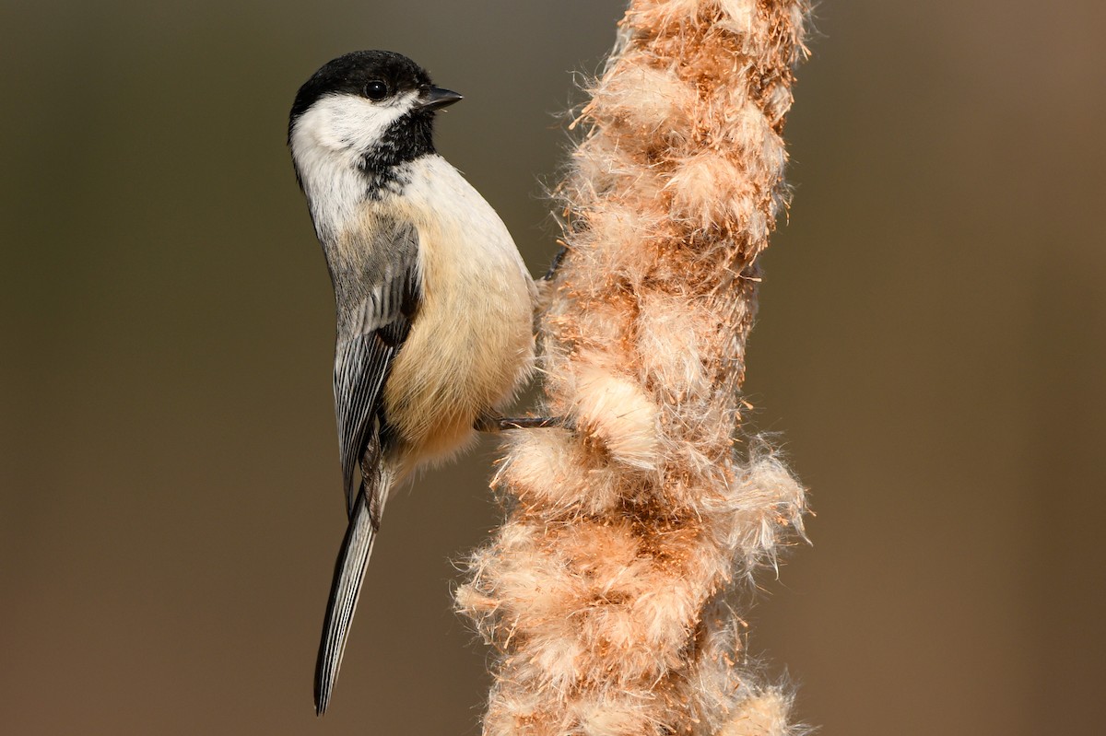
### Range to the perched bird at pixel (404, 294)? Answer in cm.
approximately 22.8 centimetres

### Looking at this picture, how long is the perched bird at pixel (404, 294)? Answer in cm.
approximately 12.3 centimetres

